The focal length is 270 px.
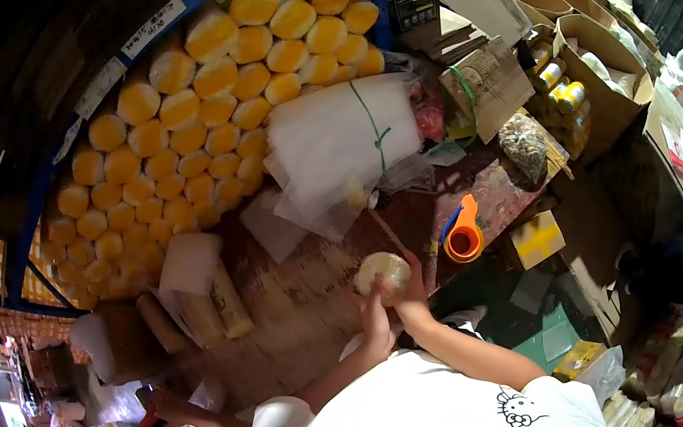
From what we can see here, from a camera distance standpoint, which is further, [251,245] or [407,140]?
[251,245]

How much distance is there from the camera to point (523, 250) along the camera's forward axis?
951 mm

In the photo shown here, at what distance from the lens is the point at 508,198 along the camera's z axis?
63.6cm

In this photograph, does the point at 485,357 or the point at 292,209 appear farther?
the point at 292,209

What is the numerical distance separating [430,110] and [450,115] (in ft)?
0.251

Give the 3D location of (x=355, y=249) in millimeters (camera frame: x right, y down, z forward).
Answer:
(35, 94, 691)

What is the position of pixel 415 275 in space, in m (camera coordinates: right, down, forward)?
(0.119, 0.100, 0.412)

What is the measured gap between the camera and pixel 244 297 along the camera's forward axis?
734mm

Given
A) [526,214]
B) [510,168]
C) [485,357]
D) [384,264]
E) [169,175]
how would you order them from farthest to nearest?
[526,214], [510,168], [169,175], [384,264], [485,357]

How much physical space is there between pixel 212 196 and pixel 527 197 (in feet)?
2.938

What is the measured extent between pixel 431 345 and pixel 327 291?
0.371m

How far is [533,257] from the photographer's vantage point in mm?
924

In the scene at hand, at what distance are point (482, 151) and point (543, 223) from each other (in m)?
0.594

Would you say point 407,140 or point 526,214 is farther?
point 526,214

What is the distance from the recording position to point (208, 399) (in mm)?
515

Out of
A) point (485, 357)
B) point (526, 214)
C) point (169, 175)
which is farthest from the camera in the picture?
point (526, 214)

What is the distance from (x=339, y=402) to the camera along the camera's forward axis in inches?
10.69

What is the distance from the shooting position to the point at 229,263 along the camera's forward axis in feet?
2.526

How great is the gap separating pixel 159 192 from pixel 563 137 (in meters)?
1.619

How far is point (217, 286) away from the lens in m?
0.664

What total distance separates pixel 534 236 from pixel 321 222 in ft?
3.088

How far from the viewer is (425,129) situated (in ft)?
2.274

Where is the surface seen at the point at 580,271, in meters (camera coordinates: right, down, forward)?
(1.229, 0.277, 0.933)
